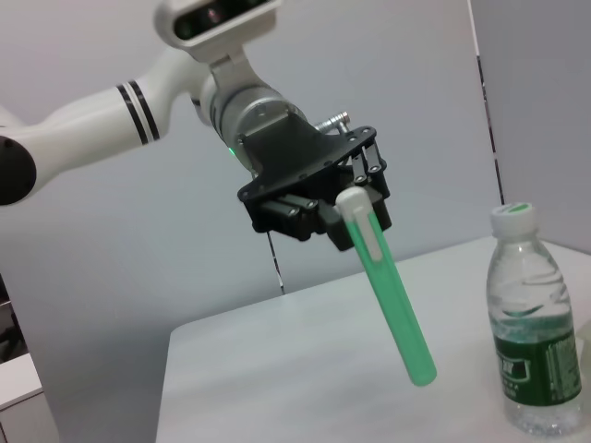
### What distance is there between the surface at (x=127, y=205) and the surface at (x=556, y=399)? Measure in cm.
65.9

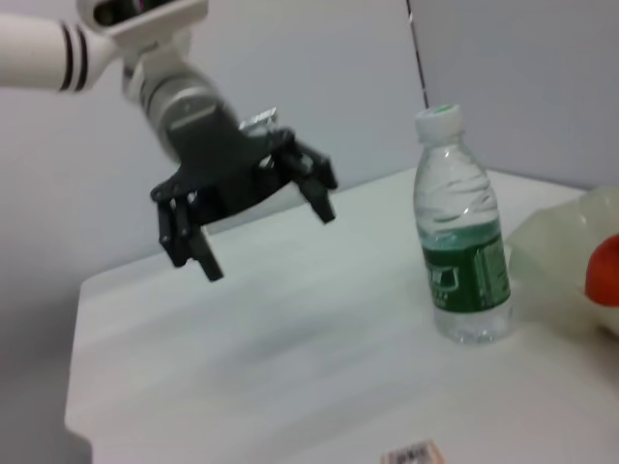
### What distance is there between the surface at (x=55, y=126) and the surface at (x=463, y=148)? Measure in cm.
60.4

